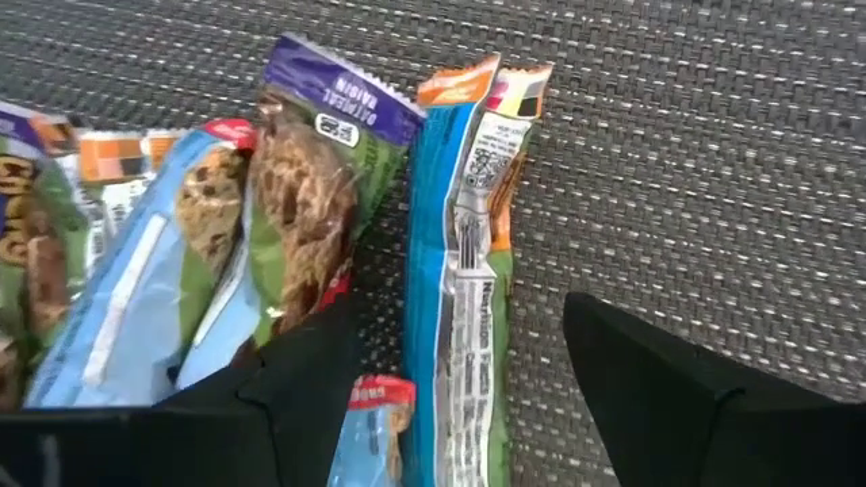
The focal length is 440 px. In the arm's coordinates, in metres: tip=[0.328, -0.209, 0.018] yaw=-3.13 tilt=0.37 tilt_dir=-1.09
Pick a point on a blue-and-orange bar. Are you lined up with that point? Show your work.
Blue-and-orange bar: pixel (460, 298)
Where the gripper would land: (472, 315)
Gap right in the picture ≈ -0.003 m
Gap up in the picture ≈ 0.005 m
Picture right, in the arm's axes = (cos(yaw), sin(yaw)) = (cos(-3.13), sin(-3.13)) = (-1.000, -0.012)
Picture up, in the arm's axes = (-sin(yaw), cos(yaw)) = (0.012, -1.000)
Move = gap right × picture right + gap up × picture up = -0.003 × (-1.000, -0.012) + 0.005 × (0.012, -1.000) = (0.003, -0.005) m
New position = tip + move = (0.328, -0.209) + (0.003, -0.005) = (0.331, -0.214) m
Distance to move = √(0.003² + (-0.005)²) = 0.006 m
Lined up (within 0.02 m)? 0.006 < 0.02, so yes
